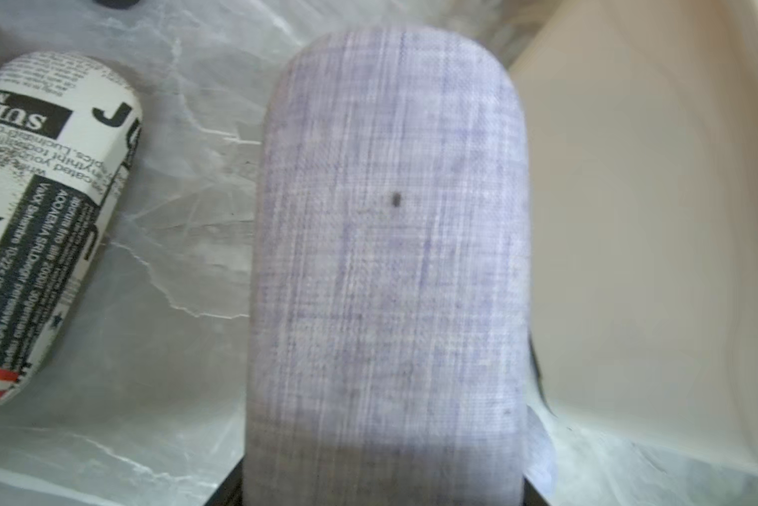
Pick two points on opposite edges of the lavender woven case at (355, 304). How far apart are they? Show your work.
Actual size ≈ 5.6 cm
Opposite edges: (251, 303), (526, 307)
Apparent size = sqrt((526 - 251)^2 + (307 - 303)^2) = 275 px
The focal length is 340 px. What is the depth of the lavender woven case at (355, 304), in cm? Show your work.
Depth = focal length * actual size / apparent size = 340 * 5.6 / 275 = 6.9 cm
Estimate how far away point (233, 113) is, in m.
0.22
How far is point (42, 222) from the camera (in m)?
0.14
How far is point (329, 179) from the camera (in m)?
0.07
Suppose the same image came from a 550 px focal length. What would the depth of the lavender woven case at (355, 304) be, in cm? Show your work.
Depth = focal length * actual size / apparent size = 550 * 5.6 / 275 = 11.2 cm
